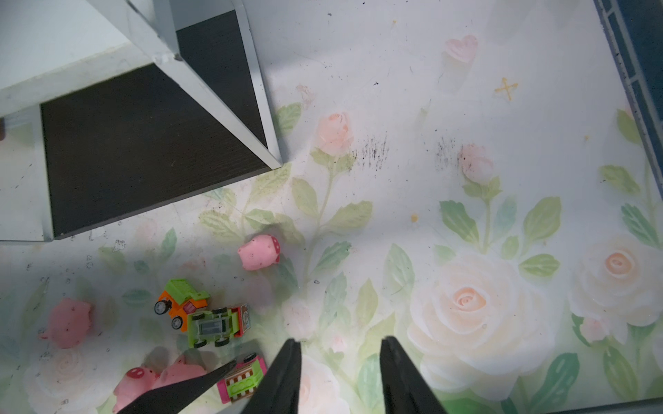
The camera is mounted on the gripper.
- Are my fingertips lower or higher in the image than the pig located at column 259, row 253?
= lower
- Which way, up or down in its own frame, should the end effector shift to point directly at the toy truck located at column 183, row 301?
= down
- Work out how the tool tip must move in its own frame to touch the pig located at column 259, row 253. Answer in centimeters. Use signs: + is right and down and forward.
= [-8, 5, 13]
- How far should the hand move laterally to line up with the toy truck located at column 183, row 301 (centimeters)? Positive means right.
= -16
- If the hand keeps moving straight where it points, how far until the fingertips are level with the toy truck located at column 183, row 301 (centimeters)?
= 11
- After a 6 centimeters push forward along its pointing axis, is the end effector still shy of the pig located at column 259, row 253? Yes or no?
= yes
